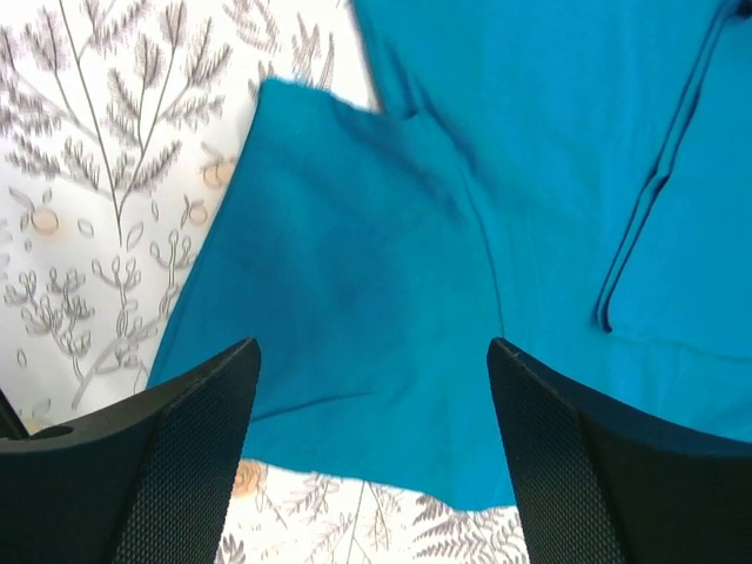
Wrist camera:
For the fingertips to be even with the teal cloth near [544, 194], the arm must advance 8 cm.
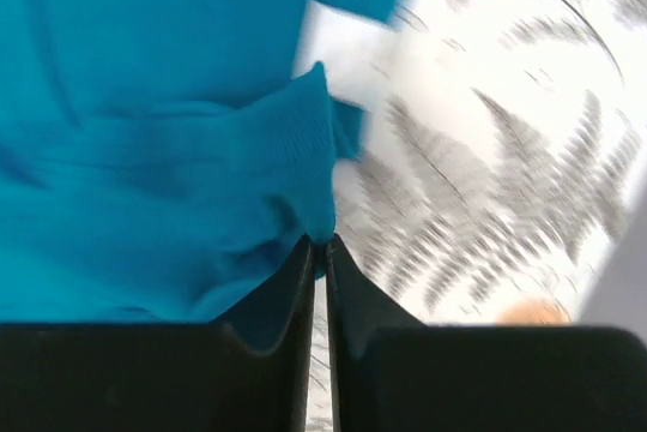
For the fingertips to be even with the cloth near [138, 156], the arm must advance 3 cm.
